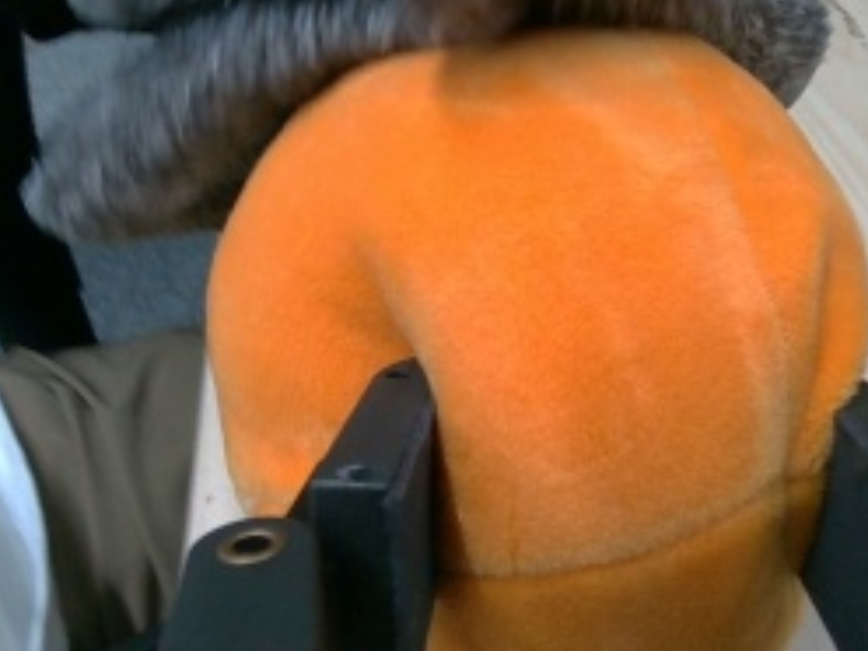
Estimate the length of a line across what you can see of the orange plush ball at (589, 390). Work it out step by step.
Physical size ≈ 8.2 cm
Edge pixels: (218, 390), (855, 390)
Size in the image = 855 - 218 = 637 px
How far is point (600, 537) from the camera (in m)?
0.077
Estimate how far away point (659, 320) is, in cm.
7.7
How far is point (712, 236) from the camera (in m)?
0.080
